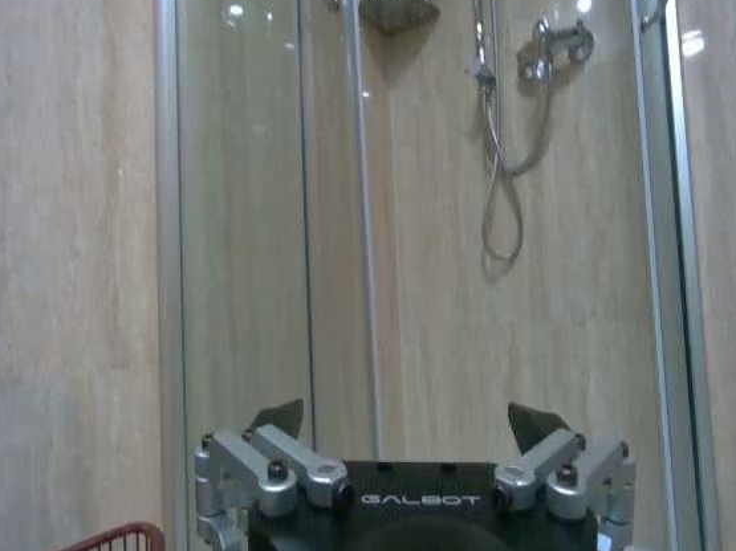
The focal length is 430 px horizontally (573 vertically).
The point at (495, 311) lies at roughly 1.3 meters from the camera.
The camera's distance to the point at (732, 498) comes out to 1.0 meters.
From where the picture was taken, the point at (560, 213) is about 1.2 meters away.
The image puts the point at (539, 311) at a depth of 1.2 meters.
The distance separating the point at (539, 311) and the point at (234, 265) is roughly 0.8 meters.
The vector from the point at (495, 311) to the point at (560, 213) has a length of 0.3 meters.
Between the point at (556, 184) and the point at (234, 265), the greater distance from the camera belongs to the point at (556, 184).
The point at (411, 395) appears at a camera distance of 1.4 meters.
